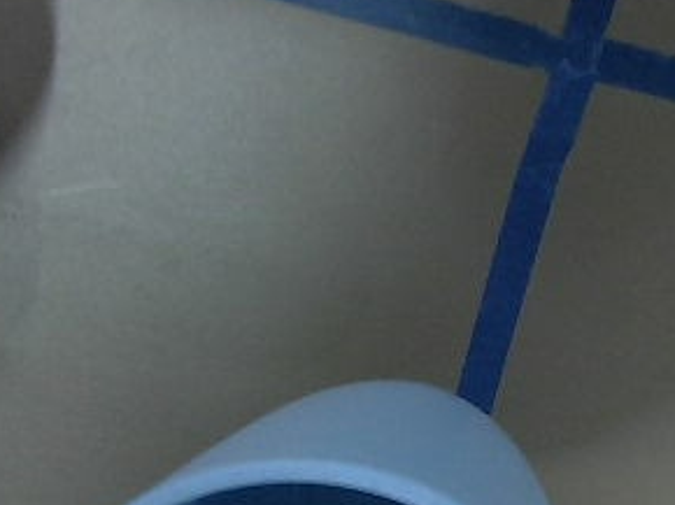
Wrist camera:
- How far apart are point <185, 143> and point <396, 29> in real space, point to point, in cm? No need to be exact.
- 6 centimeters or so.
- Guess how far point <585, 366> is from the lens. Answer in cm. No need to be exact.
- 26 centimeters.
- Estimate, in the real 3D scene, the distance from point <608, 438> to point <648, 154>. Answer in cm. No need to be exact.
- It comes to 7 centimeters.
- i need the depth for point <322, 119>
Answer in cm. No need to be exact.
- I'd say 26 centimeters.
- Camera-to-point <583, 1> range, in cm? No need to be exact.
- About 24 centimeters.
